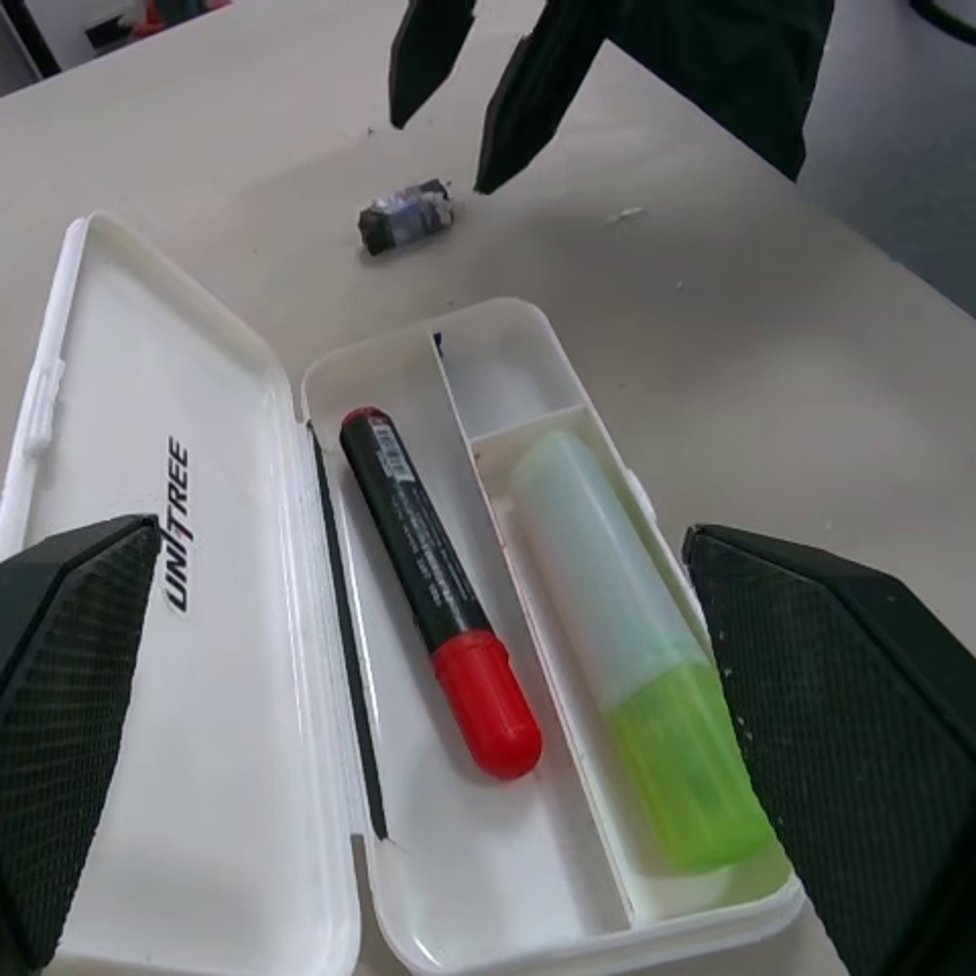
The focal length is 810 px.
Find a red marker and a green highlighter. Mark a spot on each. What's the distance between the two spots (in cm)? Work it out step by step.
Red marker: pixel (472, 661), depth ≈ 18.9 cm
Green highlighter: pixel (651, 676), depth ≈ 17.3 cm
Offset across the image ≈ 3.7 cm
Depth offset = 18.9 − 17.3 = 1.6 cm
Straight-line distance = √(offset across the image² + depth offset²) = √(3.7² + 1.6²) = 4.0 cm
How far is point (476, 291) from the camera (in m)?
0.30
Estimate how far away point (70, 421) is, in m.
0.17
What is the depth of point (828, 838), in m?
0.07
